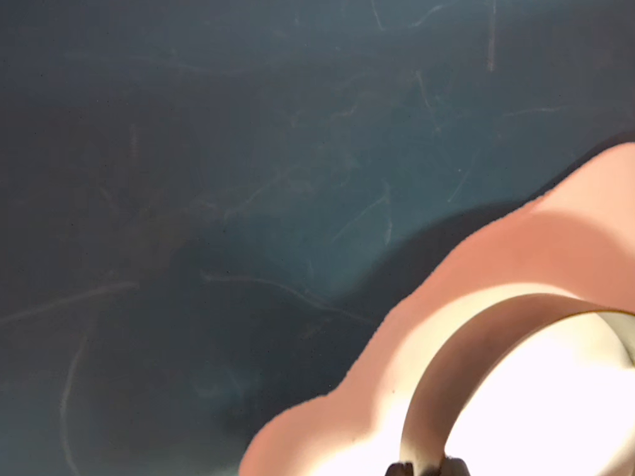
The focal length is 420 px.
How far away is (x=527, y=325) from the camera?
0.10 meters

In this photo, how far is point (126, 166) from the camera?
11.8 cm

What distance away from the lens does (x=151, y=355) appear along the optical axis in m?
0.12

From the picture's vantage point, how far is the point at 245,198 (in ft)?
0.39

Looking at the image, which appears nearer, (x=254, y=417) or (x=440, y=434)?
(x=440, y=434)

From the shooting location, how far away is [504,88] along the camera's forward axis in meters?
0.12

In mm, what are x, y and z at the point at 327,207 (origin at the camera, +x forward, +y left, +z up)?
(118, -4, 8)

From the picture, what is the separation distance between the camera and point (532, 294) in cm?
11.5

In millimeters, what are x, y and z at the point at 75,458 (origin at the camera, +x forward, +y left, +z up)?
(122, 56, -51)

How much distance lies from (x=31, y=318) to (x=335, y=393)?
7.3 cm

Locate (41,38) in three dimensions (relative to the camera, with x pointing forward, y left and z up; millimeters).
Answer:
(117, 60, 43)

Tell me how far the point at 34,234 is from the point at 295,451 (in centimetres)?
8.0

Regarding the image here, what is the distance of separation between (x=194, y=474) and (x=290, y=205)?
7.0cm

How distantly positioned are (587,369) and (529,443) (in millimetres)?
28

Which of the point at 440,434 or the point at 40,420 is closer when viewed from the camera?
the point at 440,434

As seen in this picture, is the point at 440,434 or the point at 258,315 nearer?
the point at 440,434

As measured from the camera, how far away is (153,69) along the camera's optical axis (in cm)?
11.7

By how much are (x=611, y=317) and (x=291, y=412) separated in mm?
96

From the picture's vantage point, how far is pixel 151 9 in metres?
0.12

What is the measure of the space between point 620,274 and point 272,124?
0.368 ft

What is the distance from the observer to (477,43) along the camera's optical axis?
116 mm
